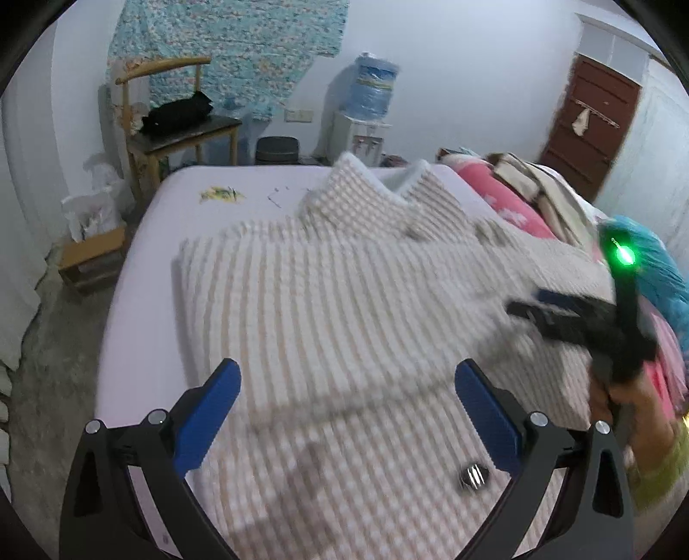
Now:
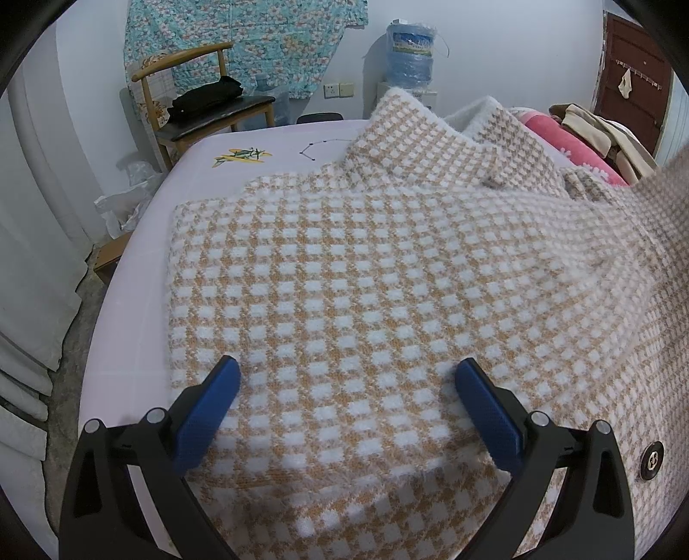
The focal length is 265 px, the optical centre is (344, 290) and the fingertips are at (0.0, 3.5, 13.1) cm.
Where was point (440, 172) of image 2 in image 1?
[371, 227]
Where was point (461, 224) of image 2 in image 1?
[378, 268]
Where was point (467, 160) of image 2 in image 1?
[393, 216]
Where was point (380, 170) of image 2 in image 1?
[328, 225]
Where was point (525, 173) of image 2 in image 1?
[440, 225]
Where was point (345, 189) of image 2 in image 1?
[303, 239]
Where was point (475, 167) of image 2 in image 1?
[399, 222]
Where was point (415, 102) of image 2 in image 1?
[361, 166]
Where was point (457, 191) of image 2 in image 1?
[380, 243]
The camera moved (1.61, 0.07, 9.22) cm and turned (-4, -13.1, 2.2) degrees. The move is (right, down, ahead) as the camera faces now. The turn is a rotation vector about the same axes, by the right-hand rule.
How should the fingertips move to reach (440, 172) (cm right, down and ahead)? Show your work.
Same point in image 1: (371, 227)
Lens distortion: too large to triangulate
Depth ≈ 19.9 cm
Right of the camera ≈ 8.2 cm
Down from the camera ≈ -10.0 cm
From the fingertips = (right, down, depth) - fingertips = (8.2, -10.0, 19.9) - (0.0, 3.5, 13.1) = (8.2, -13.5, 6.8) cm
If I closed now, would that point be between the fingertips? no
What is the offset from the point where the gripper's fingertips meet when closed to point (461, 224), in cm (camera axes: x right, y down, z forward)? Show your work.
Same point in image 1: (378, 268)
Lens distortion: too large to triangulate
Depth ≈ 15.8 cm
Right of the camera ≈ 7.7 cm
Down from the camera ≈ -4.3 cm
From the fingertips = (right, down, depth) - fingertips = (7.7, -4.3, 15.8) - (0.0, 3.5, 13.1) = (7.7, -7.8, 2.7) cm
If I closed now, would that point be between the fingertips? no
